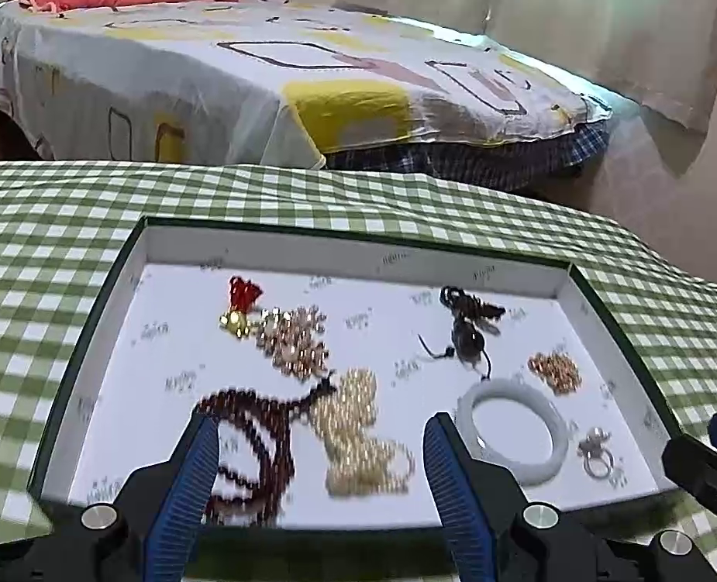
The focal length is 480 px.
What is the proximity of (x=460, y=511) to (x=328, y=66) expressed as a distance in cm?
70.4

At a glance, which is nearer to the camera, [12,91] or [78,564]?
[78,564]

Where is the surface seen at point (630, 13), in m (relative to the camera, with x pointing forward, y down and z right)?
(1.217, -0.935, 0.935)

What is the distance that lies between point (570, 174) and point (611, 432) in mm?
1644

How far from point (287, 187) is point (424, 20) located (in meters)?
1.645

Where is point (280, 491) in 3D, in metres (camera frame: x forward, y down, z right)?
(0.199, 0.090, -0.034)

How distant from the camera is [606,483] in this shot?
0.235 meters

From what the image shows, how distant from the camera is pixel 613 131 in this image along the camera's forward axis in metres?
1.503

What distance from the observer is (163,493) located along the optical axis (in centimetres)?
8.1

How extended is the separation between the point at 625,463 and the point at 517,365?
3.90 inches

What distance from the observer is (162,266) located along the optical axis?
0.312m

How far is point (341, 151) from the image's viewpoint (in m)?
0.591

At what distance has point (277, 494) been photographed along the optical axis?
198mm

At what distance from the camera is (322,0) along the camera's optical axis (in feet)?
6.935

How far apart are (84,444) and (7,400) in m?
0.058

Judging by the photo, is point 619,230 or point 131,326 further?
point 619,230

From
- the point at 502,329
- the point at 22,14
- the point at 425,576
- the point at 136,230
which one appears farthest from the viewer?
the point at 22,14

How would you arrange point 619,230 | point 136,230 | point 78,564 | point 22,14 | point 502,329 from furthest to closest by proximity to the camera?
point 22,14 → point 619,230 → point 502,329 → point 136,230 → point 78,564

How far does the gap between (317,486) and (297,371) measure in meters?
0.072

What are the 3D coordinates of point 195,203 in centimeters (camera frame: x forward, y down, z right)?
(39.2, -7.7, -14.0)

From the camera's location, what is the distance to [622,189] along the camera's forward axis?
156.3 centimetres

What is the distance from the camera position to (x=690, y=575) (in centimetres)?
5.5

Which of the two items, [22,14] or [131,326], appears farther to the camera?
[22,14]
